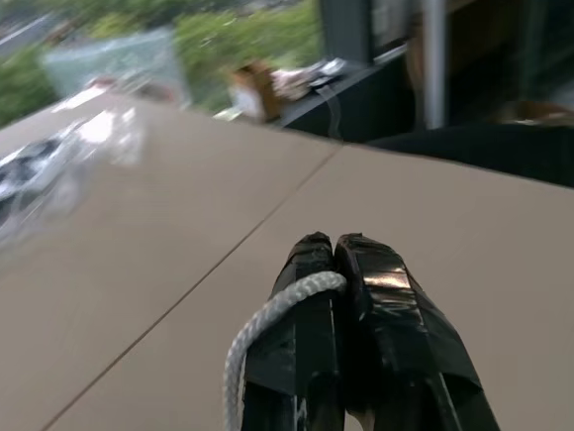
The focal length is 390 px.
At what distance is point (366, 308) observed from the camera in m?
0.062

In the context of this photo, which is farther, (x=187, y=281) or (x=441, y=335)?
(x=187, y=281)

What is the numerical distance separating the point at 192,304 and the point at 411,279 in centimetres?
23.8

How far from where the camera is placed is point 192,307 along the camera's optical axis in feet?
0.918

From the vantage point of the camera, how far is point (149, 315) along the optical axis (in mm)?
283

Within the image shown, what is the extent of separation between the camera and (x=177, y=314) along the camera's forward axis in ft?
0.912

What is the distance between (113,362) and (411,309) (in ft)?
0.822

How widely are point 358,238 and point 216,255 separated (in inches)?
9.75

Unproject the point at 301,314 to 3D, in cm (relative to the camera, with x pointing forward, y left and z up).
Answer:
(6.0, -0.2, -1.5)

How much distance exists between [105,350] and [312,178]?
22.4cm

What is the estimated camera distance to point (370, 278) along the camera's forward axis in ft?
0.222

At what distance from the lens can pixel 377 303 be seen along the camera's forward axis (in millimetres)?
62

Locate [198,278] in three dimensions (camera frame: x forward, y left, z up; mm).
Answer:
(302, 68, -49)

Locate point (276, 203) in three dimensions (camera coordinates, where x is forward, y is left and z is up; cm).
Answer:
(35.7, 0.9, 1.1)

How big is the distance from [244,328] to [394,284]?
2.6 cm

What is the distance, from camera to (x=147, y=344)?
26.3 centimetres

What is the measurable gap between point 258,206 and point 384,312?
0.302 meters

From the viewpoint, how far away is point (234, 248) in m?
0.323

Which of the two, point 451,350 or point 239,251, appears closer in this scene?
point 451,350

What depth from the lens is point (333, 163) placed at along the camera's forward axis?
38.8cm

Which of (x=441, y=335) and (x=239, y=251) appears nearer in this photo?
(x=441, y=335)
